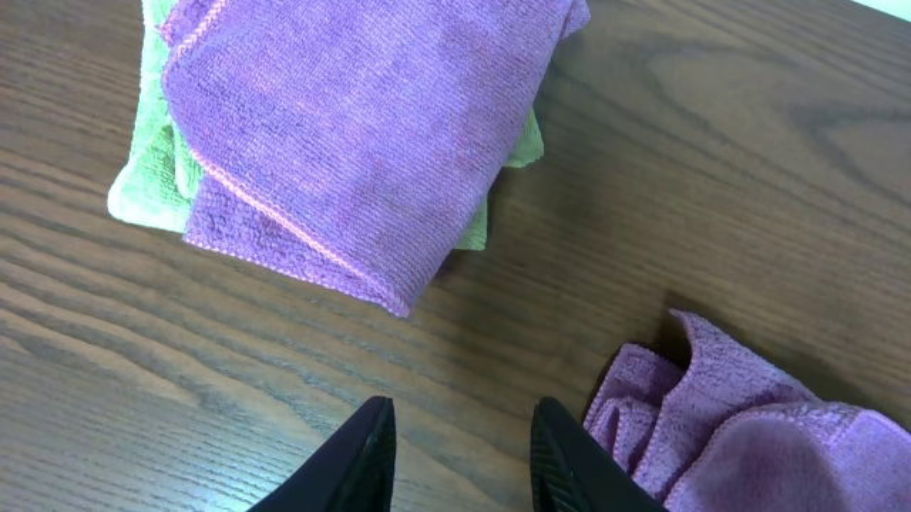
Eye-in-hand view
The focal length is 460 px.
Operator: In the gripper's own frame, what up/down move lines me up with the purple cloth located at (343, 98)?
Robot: up: 2.0 inches
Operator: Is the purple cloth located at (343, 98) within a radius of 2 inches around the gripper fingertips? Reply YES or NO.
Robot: NO
